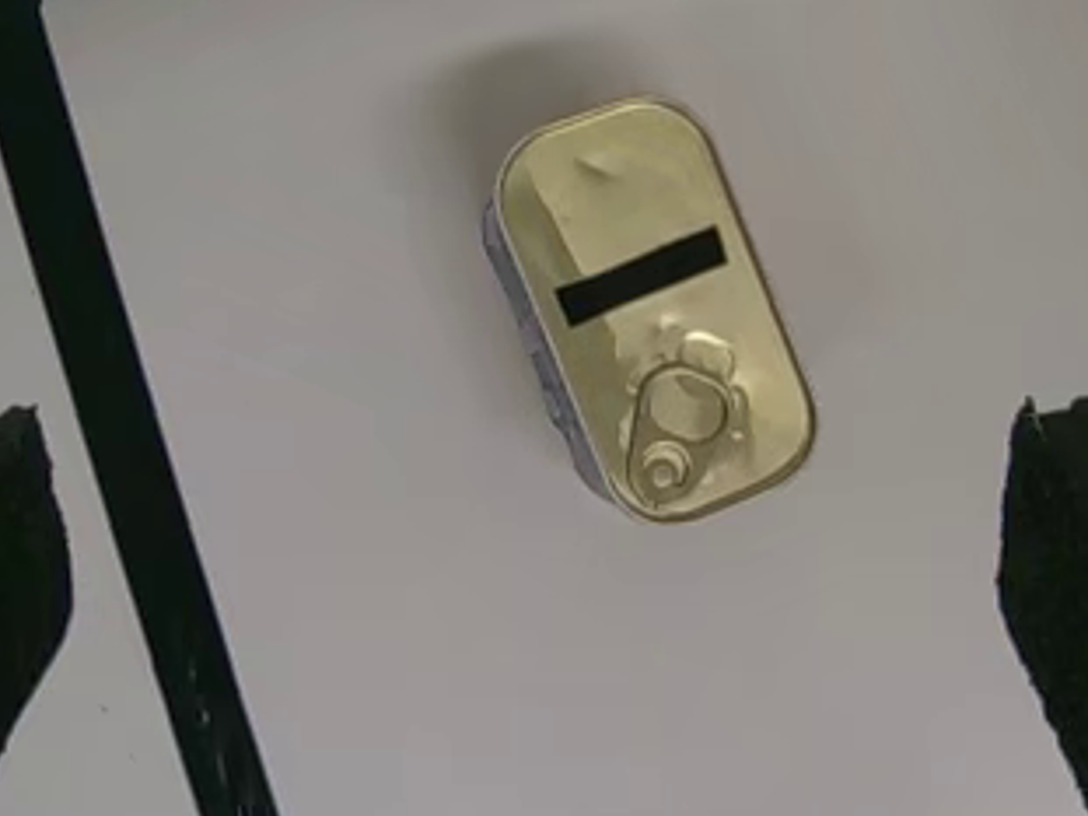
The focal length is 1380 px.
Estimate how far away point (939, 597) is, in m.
0.391
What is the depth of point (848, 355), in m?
0.390
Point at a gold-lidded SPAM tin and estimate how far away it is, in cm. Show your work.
Pixel: (645, 320)
Endpoints: (567, 115), (722, 509)
Span in pixels = √((722 - 567)² + (509 - 115)²) = 423 px
Physical span ≈ 10.1 cm
Depth = focal length × physical span / span in pixels = 1380 × 10.1 / 423 = 33.0 cm
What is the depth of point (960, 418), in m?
0.397
